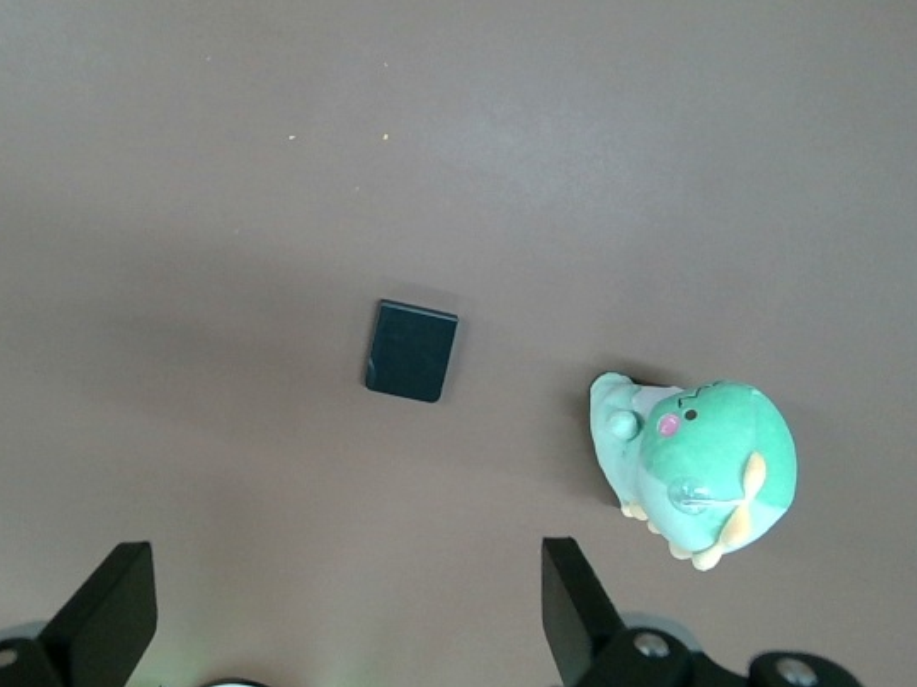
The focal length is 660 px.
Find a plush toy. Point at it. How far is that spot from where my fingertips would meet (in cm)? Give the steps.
Where the fingertips would meet: pixel (348, 551), depth: about 16.4 cm
Plush toy: pixel (700, 461), depth: about 43.9 cm
Forward = object depth - fingertip depth = 43.9 - 16.4 = 27.5 cm
Right of the fingertips: about 21.7 cm
Down from the fingertips: about 4.1 cm
Straight-line distance = sqrt(forward^2 + right^2 + down^2) = sqrt(27.5^2 + 21.7^2 + 4.1^2) = 35.3 cm
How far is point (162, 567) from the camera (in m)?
0.656
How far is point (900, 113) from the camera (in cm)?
55.5
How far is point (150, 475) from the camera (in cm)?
64.0
